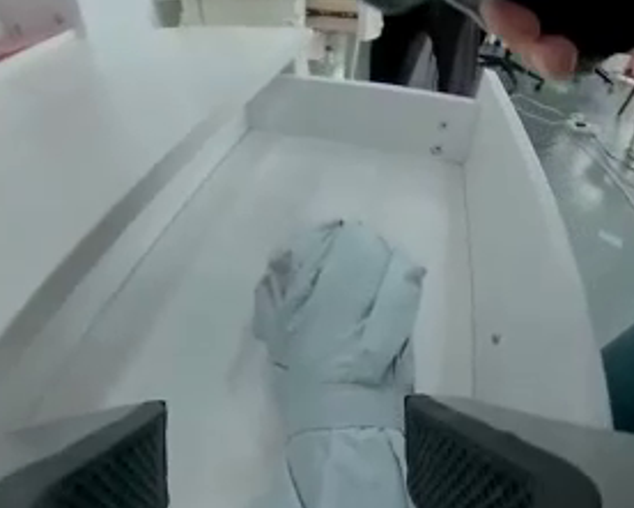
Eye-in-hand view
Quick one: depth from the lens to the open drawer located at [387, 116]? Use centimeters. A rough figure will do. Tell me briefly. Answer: Somewhere near 38 cm.
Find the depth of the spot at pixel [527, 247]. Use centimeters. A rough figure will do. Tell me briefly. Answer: Its depth is about 19 cm.
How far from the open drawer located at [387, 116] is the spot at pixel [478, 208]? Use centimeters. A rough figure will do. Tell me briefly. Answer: That's roughly 16 cm.
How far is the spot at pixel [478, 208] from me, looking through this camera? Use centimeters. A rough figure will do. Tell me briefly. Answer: I'd say 31 cm.
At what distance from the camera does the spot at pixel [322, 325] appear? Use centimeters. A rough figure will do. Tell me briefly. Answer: About 18 cm.
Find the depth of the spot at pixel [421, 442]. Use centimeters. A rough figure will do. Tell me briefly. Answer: I'd estimate 9 cm.
